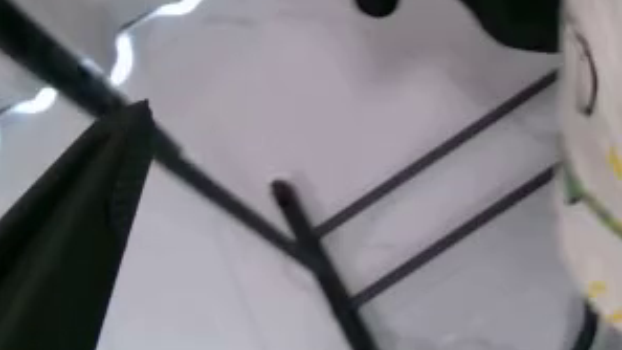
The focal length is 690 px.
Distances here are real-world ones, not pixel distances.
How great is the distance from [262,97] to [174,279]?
381 millimetres

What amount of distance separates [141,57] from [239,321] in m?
0.64

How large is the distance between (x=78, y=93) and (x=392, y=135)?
682 millimetres

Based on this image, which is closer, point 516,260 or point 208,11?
point 516,260

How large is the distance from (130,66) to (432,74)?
661mm

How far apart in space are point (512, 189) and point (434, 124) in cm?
18.4

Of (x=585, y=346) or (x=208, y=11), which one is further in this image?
(x=208, y=11)

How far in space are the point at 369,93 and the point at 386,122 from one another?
72 millimetres

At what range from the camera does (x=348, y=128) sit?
1.24 m

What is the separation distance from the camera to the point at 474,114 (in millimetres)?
1173

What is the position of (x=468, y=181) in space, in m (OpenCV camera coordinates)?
(0.267, 0.010, 1.128)

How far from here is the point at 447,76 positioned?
122.1 centimetres

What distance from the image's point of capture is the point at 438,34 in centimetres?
126.1

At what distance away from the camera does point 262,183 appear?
1265mm

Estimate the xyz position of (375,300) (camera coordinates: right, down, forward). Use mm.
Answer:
(108, 201, 1099)

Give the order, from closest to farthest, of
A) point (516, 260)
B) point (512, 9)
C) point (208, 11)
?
point (512, 9) < point (516, 260) < point (208, 11)

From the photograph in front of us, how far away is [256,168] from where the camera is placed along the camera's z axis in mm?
1280

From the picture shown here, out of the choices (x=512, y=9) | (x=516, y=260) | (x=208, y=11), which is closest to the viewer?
(x=512, y=9)

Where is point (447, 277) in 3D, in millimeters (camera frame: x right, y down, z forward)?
(219, 162, 1073)

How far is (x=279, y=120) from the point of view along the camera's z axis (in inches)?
51.33

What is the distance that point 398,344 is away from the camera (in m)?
1.06

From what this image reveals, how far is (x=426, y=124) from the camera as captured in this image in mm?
1195
